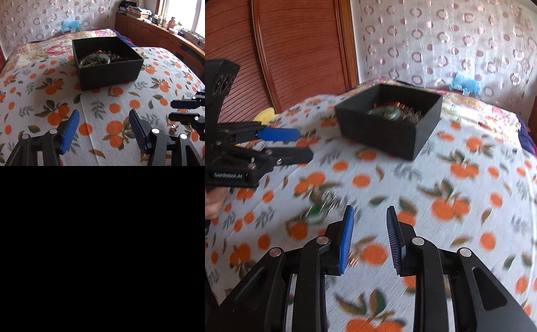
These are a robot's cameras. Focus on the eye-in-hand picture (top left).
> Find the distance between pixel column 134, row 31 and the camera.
159.3 centimeters
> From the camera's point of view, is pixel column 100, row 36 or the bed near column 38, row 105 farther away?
pixel column 100, row 36
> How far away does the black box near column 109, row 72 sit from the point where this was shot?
18.1 centimeters
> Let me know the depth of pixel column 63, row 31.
159.8 centimeters
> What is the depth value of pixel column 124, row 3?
157.8 centimeters
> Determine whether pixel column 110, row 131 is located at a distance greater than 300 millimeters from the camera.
no
